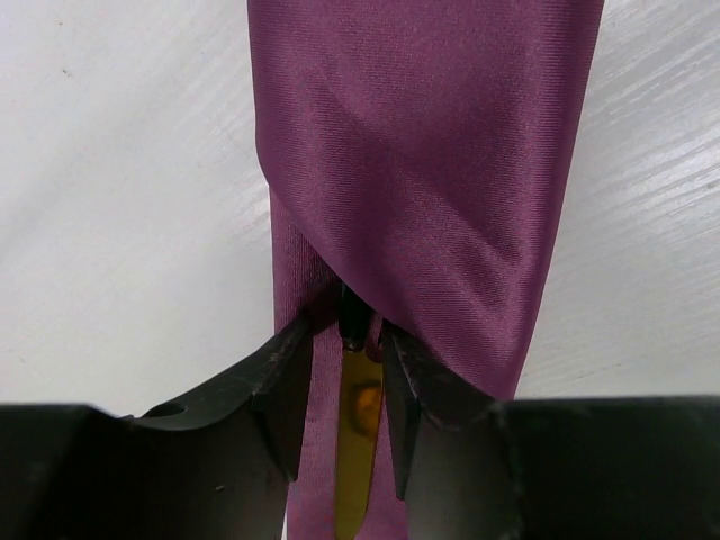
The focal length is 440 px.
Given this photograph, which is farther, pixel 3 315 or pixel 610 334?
pixel 3 315

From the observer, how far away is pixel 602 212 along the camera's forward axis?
0.12 m

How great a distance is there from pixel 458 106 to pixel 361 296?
60 mm

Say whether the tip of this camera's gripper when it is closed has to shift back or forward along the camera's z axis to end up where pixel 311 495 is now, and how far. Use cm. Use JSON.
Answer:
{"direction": "forward", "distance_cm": 2.5}

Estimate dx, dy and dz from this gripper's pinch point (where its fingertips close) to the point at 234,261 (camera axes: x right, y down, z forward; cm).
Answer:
(-4.1, -2.2, 1.1)

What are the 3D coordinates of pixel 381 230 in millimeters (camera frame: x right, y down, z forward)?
(5, -13, 128)

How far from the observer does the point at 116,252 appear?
0.564ft

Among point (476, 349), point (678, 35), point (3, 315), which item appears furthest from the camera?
point (3, 315)

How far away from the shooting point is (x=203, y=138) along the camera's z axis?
0.467 ft

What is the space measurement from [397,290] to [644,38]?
0.09m

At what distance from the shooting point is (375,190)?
0.408 ft

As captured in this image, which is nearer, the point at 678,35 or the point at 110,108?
the point at 678,35

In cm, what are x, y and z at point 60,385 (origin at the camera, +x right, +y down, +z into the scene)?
(-15.2, 5.4, 21.8)

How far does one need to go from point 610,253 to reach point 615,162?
2.7cm

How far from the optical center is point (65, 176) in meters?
0.16

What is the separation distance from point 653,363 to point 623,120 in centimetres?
7.8

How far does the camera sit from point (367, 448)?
0.16 m

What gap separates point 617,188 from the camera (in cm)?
12.0

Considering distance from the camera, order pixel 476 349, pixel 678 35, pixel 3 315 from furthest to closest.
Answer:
pixel 3 315 → pixel 476 349 → pixel 678 35

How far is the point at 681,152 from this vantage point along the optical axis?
0.11 meters

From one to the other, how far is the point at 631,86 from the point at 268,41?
0.09 m

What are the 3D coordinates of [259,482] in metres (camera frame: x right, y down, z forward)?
(-0.022, 0.044, 0.094)

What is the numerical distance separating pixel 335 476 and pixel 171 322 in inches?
3.58

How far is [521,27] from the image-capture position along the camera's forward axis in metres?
0.10

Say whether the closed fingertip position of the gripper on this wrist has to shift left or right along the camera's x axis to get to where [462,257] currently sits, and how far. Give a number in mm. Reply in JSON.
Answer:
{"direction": "right", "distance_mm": 35}

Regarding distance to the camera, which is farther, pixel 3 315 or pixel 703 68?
pixel 3 315

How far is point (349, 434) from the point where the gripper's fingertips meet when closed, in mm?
43
